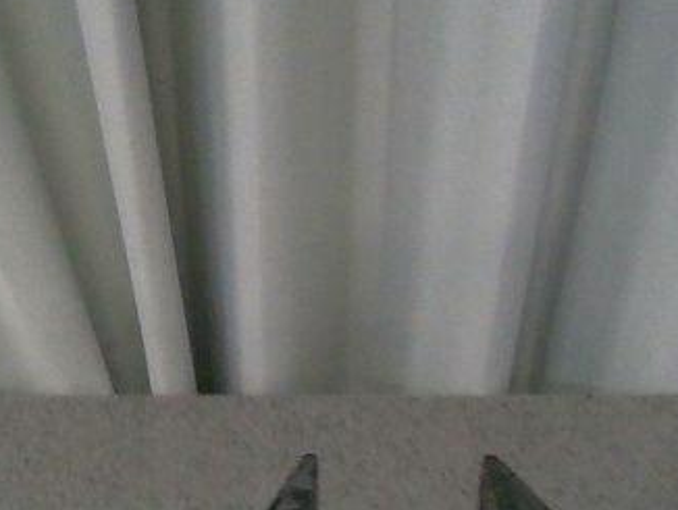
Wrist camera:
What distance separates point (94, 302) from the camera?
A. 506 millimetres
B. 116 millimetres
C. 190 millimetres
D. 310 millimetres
A
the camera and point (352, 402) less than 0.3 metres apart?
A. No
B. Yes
A
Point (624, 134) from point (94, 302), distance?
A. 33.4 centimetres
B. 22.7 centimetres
A
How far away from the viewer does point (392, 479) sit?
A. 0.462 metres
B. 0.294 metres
A
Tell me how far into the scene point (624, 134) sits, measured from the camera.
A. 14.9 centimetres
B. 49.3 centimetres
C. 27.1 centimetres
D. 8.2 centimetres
B
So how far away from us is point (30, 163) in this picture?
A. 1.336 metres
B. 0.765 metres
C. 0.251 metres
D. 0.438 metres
D
